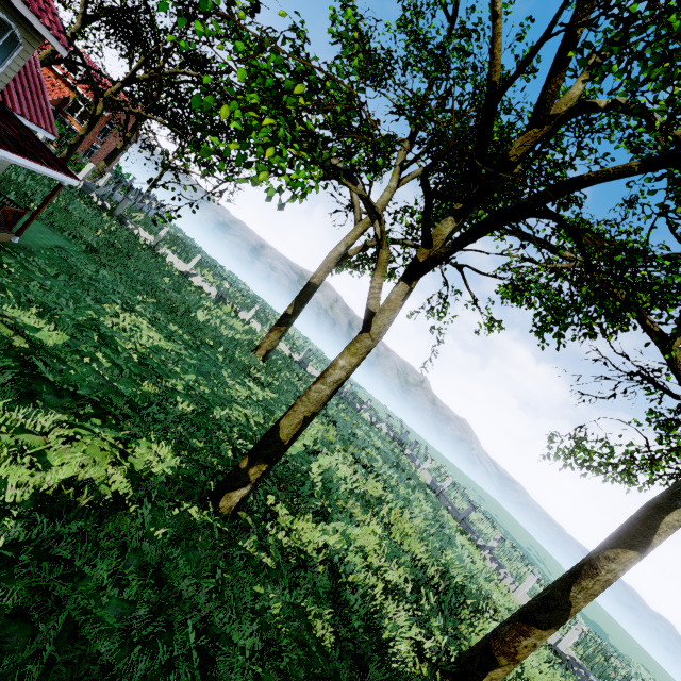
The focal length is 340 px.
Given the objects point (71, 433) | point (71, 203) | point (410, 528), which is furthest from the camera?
point (71, 203)

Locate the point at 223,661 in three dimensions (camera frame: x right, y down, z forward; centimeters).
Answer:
(-194, 534, 567)

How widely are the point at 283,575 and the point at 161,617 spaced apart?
139 inches

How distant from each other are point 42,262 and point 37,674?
518 inches

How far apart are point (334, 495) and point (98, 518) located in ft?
33.0

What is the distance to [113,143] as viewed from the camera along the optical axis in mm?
41219

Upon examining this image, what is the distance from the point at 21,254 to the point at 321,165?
1180 centimetres

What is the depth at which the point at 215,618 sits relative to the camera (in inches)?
241

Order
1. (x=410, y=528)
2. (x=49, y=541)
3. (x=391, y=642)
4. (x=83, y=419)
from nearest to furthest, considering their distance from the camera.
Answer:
(x=49, y=541), (x=83, y=419), (x=391, y=642), (x=410, y=528)

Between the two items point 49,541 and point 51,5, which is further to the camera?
point 51,5

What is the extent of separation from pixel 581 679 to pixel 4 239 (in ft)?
106

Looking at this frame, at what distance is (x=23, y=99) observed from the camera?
1366cm

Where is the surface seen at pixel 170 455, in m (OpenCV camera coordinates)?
(-4.37, 2.97, 8.77)

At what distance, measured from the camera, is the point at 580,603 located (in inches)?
343

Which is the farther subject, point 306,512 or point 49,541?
point 306,512

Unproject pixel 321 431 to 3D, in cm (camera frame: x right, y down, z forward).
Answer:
(-111, 541, 2025)

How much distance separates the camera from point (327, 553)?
412 inches

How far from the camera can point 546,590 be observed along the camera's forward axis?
9.27 m

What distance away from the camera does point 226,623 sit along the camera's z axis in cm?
626

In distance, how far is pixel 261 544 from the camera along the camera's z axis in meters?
8.71

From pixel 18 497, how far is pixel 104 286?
1192 centimetres

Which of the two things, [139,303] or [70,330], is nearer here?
[70,330]

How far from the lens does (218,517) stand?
27.0 ft
